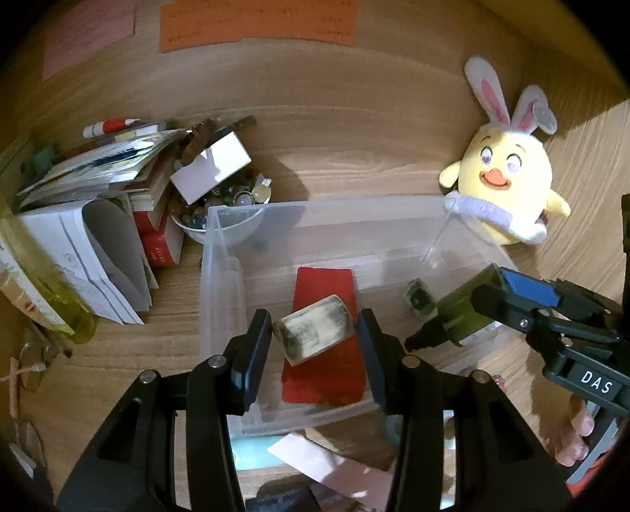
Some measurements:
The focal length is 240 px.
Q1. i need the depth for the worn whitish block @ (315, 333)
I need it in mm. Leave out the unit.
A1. 115

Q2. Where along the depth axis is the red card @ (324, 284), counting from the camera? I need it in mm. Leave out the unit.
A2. 224

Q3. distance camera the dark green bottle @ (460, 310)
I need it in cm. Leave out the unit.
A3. 13.7

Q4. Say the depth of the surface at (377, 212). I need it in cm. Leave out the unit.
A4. 22.2

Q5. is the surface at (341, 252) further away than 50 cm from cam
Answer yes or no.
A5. No

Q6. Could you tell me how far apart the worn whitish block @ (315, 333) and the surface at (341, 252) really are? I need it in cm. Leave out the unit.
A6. 14.5

